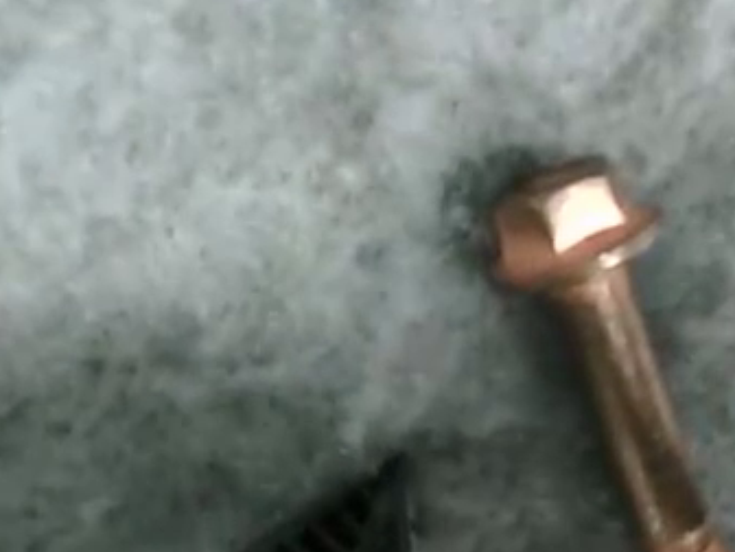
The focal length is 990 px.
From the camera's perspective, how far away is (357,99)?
0.11m

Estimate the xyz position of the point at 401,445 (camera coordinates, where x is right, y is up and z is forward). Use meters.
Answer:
(0.004, -0.019, 0.112)

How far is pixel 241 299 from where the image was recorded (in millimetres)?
108

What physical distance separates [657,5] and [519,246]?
0.03 m

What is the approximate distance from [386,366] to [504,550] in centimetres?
2.7

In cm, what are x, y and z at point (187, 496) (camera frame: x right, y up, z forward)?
(-2.0, -2.4, 10.9)

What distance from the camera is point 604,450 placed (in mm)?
115

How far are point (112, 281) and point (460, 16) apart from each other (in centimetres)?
4.7

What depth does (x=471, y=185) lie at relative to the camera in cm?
11.0

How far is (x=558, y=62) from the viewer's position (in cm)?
11.0

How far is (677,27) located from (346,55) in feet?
0.12

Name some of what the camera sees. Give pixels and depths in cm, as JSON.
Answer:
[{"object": "bolt", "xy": [631, 421], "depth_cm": 10.8}]

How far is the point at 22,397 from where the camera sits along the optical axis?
10.6cm

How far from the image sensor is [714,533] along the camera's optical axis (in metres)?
0.11

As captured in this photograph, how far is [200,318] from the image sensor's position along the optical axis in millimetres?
108
